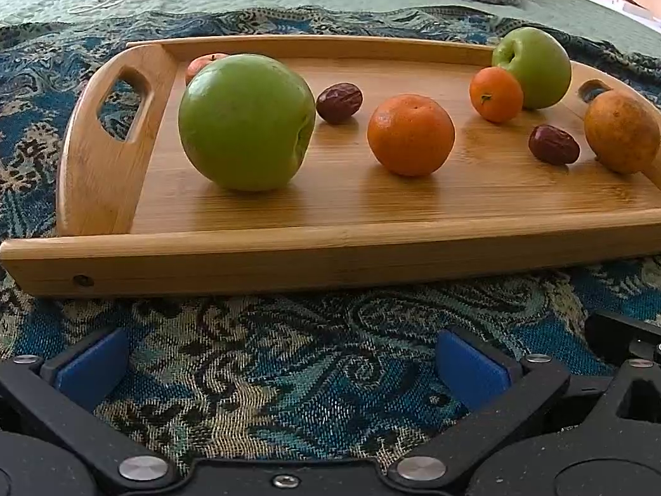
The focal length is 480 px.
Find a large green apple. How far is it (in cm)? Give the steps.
Pixel: (247, 122)
Edges: (223, 188), (267, 56)
Apparent size = sqrt((267 - 223)**2 + (188 - 56)**2) = 139 px
Physical size ~ 5.7 cm
Depth = focal length * physical size / apparent size = 480 * 5.7 / 139 = 19.7 cm
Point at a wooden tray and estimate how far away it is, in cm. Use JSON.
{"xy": [351, 255], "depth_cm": 15.5}
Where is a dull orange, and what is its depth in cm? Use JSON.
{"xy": [622, 132], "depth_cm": 21.3}
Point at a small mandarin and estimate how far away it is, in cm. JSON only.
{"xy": [495, 94], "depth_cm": 26.0}
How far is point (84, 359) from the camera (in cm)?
10.5
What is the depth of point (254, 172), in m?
0.19
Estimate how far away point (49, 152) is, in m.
0.24
